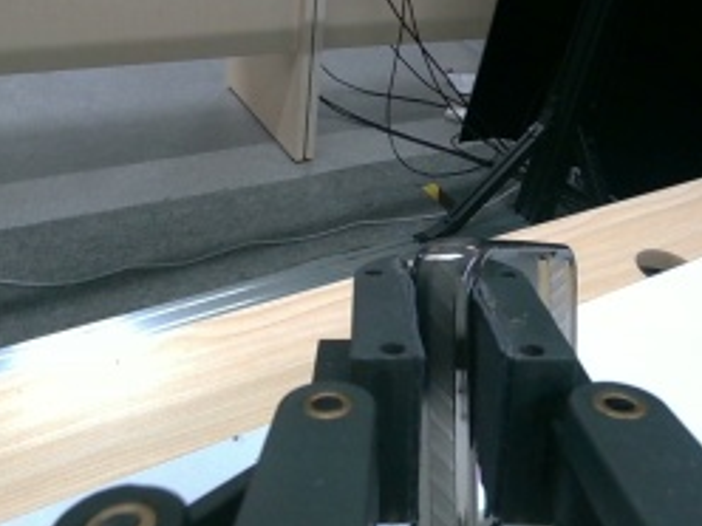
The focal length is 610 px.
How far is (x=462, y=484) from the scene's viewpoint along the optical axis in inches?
3.68

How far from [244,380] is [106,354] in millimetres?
79

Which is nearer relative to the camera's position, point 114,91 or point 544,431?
point 544,431

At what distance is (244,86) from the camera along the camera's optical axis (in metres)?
1.924

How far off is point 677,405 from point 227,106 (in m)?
1.843

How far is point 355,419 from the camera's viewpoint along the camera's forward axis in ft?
0.225

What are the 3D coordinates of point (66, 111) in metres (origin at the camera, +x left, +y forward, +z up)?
(0.849, 1.874, 0.454)

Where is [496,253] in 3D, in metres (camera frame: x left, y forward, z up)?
(-0.028, 0.116, 0.002)

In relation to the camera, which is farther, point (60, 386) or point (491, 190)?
point (491, 190)

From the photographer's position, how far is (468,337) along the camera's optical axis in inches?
3.92

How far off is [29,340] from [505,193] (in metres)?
1.192

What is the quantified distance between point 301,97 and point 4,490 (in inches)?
56.90

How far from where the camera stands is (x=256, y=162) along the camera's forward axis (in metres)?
1.737

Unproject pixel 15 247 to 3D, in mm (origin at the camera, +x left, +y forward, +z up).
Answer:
(736, 1382, 34)

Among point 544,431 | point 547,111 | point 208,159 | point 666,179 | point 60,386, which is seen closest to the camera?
point 544,431

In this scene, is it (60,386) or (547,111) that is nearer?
(60,386)

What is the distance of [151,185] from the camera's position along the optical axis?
160.4cm

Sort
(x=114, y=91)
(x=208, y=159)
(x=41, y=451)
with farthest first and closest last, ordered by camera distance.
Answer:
(x=114, y=91), (x=208, y=159), (x=41, y=451)

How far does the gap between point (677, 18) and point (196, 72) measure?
1.547m

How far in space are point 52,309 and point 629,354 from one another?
3.893ft

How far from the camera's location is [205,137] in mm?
1824

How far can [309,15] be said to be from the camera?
4.834ft

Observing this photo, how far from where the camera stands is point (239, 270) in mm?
1397
